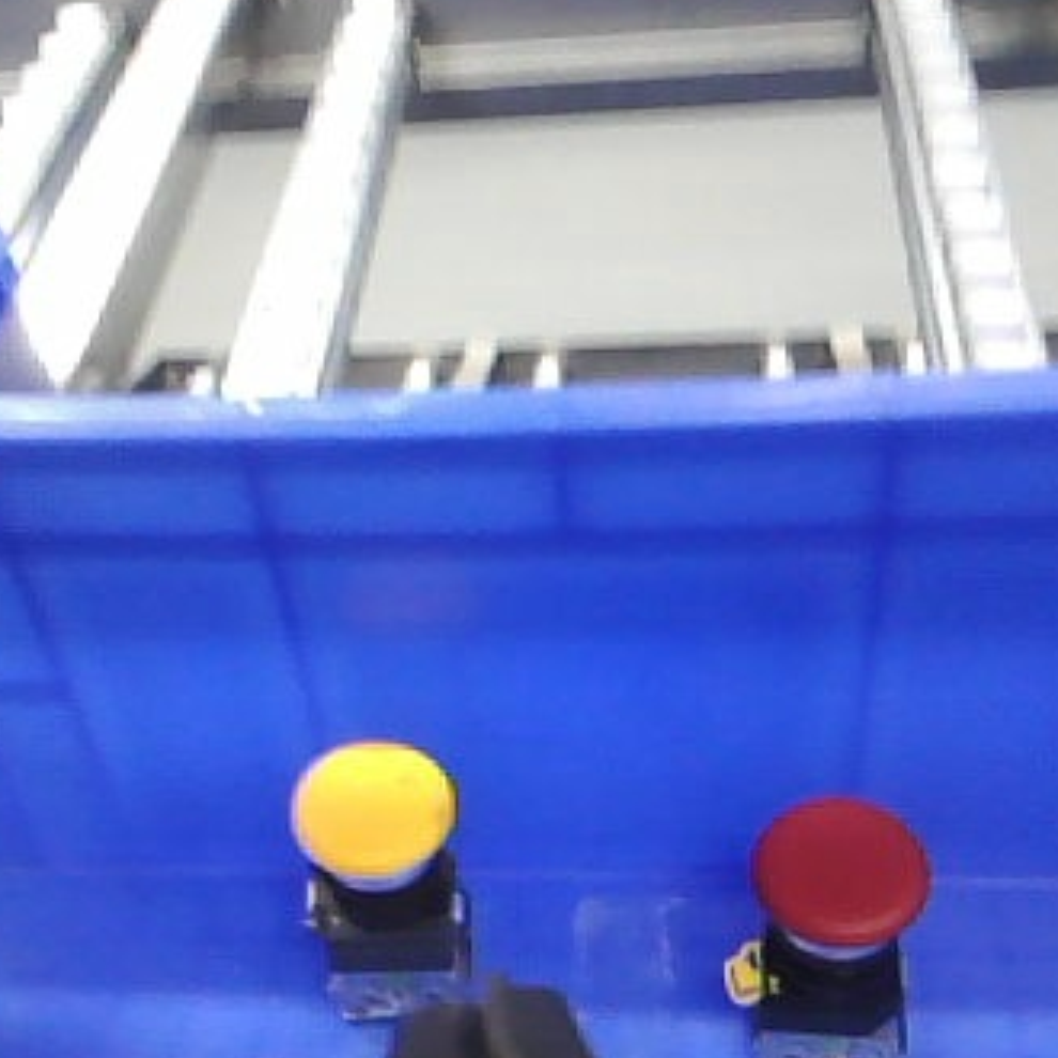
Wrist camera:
Sliding the red button at 838,867 straight sideways out of the frame, which way is the longer trip, left or right?
A. left
B. right

A

To spot the red button at 838,867 near the end of an edge-to-edge sweep of the photo, should the sweep begin at the right or left edge?
A. left
B. right

A

